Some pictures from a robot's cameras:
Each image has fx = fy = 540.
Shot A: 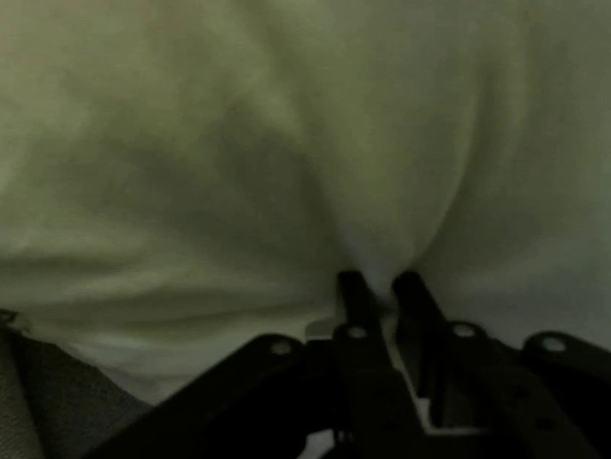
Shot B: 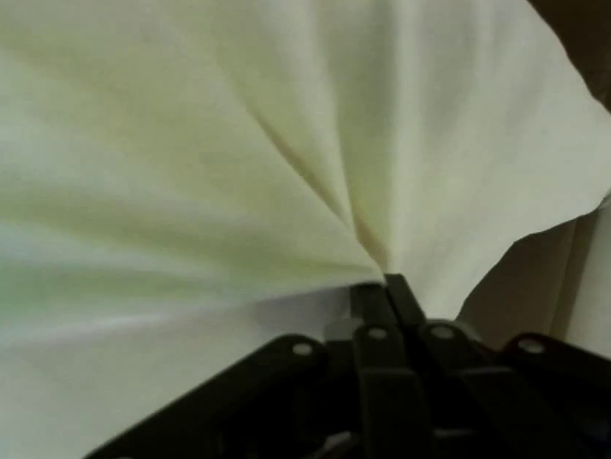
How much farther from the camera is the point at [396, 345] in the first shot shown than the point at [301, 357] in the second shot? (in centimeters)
4 cm.

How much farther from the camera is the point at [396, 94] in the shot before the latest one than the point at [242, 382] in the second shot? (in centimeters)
4 cm.

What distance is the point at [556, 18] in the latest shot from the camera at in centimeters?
Around 51 cm.

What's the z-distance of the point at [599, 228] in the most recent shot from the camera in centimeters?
Around 65 cm.

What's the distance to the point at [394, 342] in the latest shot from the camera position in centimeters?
Around 12 cm.

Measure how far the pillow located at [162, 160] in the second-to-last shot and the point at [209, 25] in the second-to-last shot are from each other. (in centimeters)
Around 4 cm.

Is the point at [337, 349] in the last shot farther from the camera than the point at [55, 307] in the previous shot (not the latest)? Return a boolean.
False

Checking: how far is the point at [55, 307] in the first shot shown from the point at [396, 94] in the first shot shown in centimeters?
Around 11 cm.

